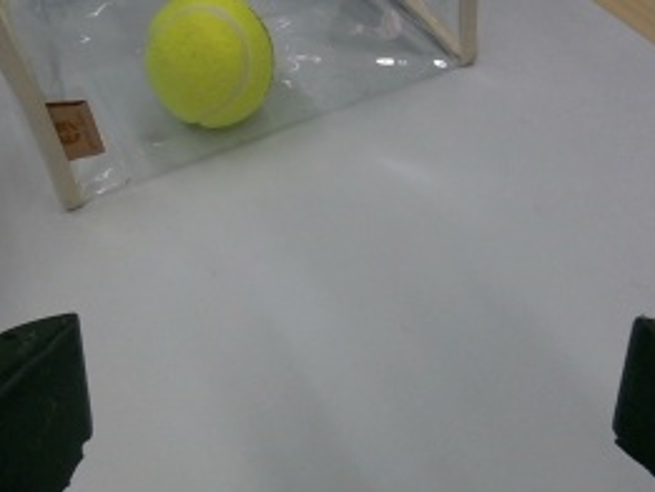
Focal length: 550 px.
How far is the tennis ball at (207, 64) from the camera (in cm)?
27.1
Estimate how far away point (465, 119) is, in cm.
30.1
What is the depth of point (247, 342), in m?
0.23
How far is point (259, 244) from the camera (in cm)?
26.3
